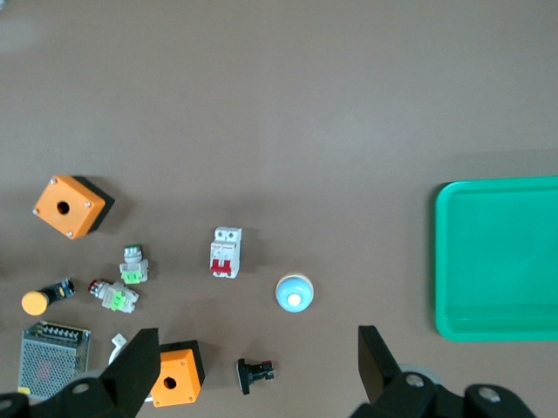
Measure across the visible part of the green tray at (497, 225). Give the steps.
Physical size ≈ 26.6 cm
Edge pixels: (496, 179), (496, 340)
Size in the image = 340 − 179 = 161 px
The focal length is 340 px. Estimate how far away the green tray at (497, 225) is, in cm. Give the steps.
Distance = focal length × physical size / size in the image = 340 × 26.6 / 161 = 56.2 cm
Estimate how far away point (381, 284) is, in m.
0.577
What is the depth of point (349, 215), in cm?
56.5
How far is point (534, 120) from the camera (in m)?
0.527
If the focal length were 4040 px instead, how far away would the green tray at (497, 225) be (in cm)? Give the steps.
Distance = focal length × physical size / size in the image = 4040 × 26.6 / 161 = 667.5 cm
